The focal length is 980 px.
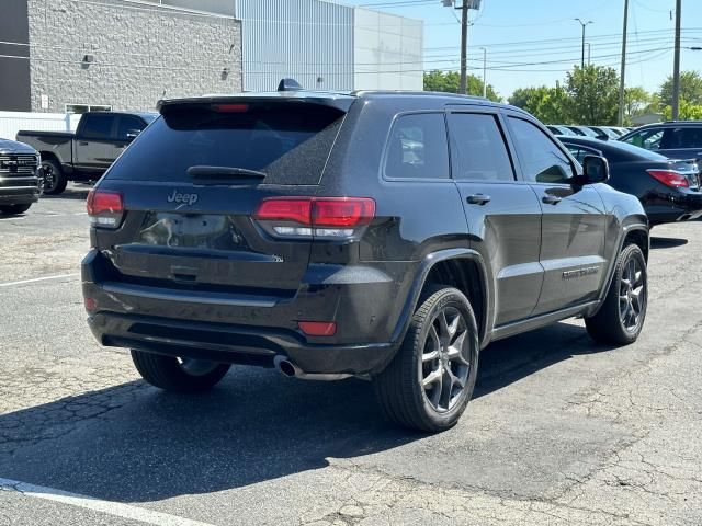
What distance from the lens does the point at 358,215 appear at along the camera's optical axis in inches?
190

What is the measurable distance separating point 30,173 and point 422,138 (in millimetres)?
12841

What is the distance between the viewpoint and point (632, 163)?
14141 millimetres

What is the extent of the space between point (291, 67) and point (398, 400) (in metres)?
54.3

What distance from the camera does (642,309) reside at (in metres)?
8.02

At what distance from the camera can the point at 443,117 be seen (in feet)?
19.3

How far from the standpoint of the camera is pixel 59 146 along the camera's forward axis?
924 inches

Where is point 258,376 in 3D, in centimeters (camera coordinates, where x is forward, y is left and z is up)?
(676, 64, -78)

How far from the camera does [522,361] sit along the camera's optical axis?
7258 millimetres

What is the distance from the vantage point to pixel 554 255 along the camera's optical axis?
6660mm

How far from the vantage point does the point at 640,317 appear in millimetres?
7980

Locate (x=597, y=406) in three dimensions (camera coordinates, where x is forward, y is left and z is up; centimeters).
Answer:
(604, -152, -88)

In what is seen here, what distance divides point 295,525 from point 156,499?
72 centimetres

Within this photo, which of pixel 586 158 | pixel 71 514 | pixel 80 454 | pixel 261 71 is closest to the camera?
pixel 71 514

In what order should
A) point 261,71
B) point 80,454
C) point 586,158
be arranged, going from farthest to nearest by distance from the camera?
point 261,71 > point 586,158 > point 80,454

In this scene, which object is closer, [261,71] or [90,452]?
[90,452]

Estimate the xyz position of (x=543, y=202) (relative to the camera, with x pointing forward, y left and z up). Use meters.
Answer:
(6.50, -1.28, 0.40)

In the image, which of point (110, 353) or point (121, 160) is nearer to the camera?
point (121, 160)

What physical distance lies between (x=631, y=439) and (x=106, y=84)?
137ft

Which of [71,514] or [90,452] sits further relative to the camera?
[90,452]

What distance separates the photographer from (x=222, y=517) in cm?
425

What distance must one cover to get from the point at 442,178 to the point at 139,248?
174 cm

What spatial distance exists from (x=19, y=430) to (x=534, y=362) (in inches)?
144
